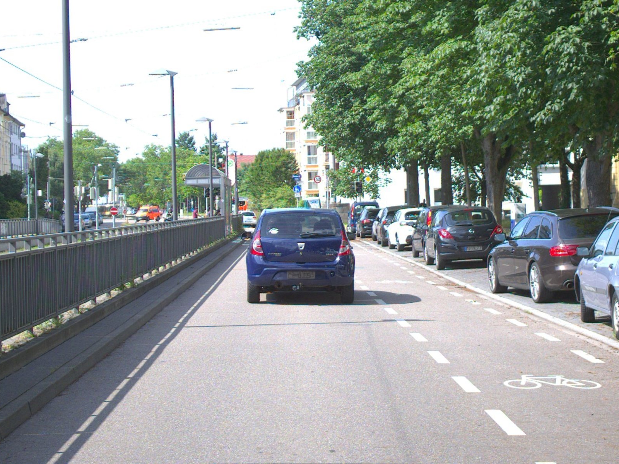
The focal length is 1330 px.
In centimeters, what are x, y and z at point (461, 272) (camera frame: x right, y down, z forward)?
(351, 92, 3071)

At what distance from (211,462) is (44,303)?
540 cm

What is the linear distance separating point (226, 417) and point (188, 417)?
0.94 ft

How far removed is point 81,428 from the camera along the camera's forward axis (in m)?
9.04

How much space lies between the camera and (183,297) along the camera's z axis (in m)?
21.5

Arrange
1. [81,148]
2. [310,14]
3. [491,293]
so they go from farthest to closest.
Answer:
1. [310,14]
2. [491,293]
3. [81,148]

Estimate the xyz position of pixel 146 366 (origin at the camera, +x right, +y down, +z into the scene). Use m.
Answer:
(-1.56, 1.28, 12.63)

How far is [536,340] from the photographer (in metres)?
15.0

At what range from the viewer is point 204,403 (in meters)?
10.2

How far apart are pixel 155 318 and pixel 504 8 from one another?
47.3ft

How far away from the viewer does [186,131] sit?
31900mm

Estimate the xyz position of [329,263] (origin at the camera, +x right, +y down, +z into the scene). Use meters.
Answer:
(0.30, 0.47, 19.89)

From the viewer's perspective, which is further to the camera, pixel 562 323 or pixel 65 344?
pixel 562 323

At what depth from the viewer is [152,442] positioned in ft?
28.3

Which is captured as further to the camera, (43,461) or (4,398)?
(4,398)

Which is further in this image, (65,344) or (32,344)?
(65,344)

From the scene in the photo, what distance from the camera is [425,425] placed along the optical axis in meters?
9.17

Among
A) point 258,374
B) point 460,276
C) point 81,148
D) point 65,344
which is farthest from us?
point 460,276

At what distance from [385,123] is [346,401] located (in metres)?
50.6

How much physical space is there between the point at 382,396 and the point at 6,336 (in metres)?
3.22

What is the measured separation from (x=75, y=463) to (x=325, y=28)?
56.5 meters

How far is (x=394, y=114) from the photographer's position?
2021 inches

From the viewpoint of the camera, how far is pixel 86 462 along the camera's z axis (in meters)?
7.95
